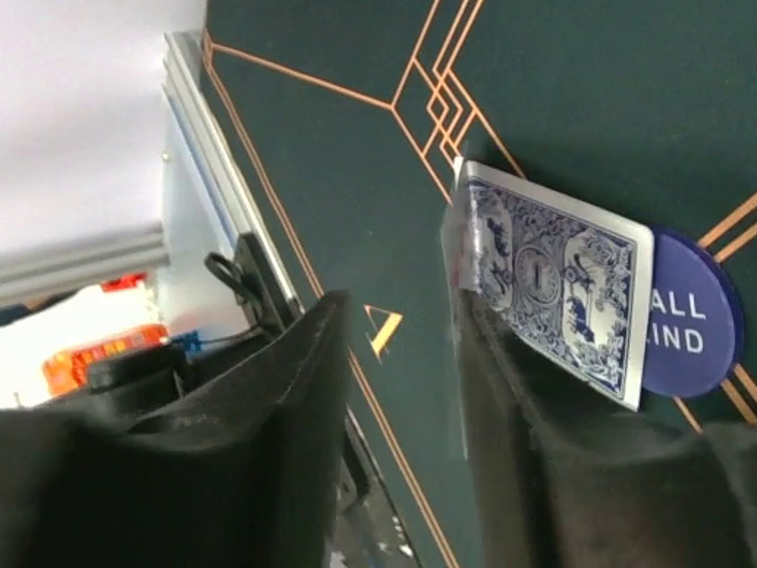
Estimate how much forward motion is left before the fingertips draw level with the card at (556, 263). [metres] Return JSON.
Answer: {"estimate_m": 0.047}
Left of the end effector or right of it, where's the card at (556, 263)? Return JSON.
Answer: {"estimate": "right"}
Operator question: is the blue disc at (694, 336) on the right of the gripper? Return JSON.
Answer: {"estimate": true}
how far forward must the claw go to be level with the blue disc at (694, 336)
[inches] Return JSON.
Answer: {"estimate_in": 0.3}
